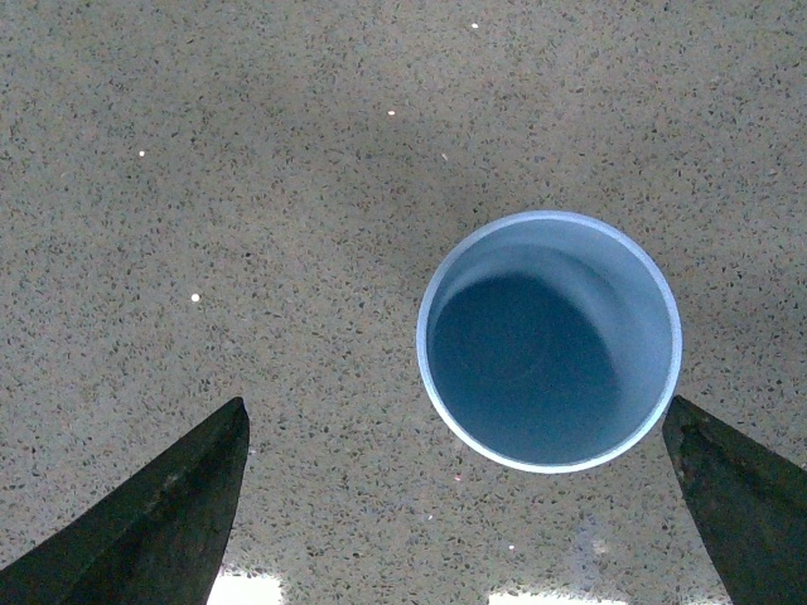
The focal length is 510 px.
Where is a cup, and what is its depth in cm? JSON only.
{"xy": [550, 337], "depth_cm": 24.5}
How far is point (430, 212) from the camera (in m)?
0.256
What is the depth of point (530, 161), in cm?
25.6
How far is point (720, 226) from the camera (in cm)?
24.8
